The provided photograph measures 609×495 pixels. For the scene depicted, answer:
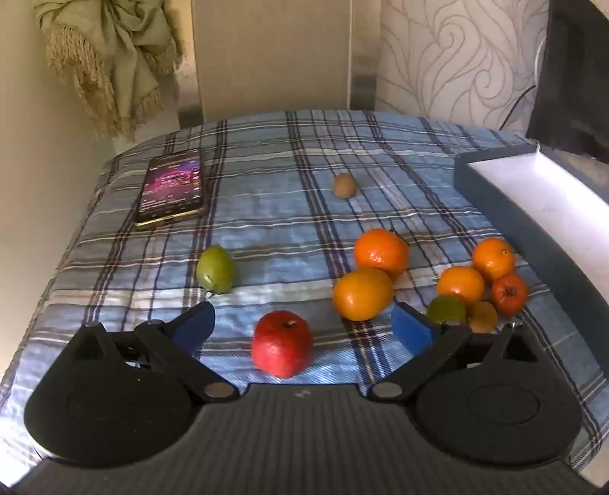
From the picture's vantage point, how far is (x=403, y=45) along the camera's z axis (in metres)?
0.472

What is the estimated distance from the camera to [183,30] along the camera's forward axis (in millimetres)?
369

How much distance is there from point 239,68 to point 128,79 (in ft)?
0.672

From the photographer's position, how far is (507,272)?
0.173 meters

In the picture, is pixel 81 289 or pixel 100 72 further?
pixel 100 72

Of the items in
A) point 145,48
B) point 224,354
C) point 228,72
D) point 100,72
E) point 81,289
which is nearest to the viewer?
point 224,354

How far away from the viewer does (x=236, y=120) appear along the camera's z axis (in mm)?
402

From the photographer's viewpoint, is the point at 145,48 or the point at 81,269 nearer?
the point at 81,269

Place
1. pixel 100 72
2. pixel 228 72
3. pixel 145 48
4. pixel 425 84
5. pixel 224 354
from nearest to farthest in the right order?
1. pixel 224 354
2. pixel 100 72
3. pixel 145 48
4. pixel 228 72
5. pixel 425 84

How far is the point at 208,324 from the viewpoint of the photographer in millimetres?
127

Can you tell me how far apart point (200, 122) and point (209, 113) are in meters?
0.024

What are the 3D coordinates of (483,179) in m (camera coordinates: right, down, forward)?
(0.184, -0.061, 0.246)

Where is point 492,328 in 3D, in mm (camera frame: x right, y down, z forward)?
(119, 56, 144)

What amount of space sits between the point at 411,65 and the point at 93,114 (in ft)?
2.057

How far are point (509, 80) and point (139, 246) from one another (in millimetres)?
854

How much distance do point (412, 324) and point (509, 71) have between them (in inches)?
30.56

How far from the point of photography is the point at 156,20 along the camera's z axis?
0.306 metres

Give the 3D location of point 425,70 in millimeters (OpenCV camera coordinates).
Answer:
(270, -374, 510)

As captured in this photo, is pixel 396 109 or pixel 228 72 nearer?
pixel 228 72

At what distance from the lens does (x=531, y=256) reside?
0.197 m

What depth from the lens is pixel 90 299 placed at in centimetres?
17.5

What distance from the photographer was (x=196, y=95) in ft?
1.502

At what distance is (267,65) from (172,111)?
0.200 metres
